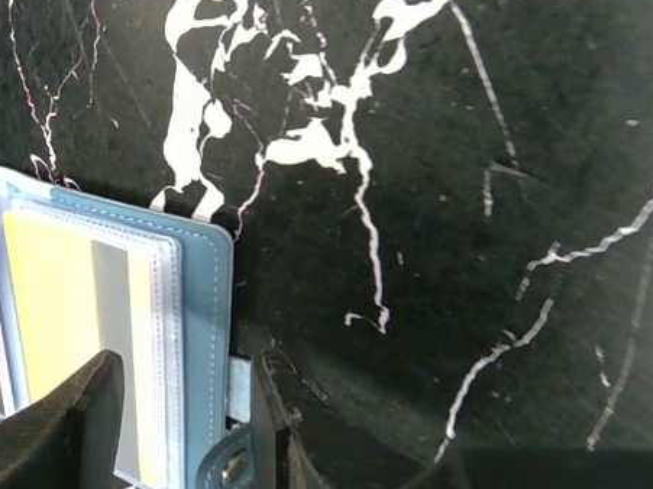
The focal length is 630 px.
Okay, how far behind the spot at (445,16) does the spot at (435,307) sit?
2.3 cm
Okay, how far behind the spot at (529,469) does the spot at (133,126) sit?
12.4 cm
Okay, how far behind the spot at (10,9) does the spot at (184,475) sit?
2.9 cm
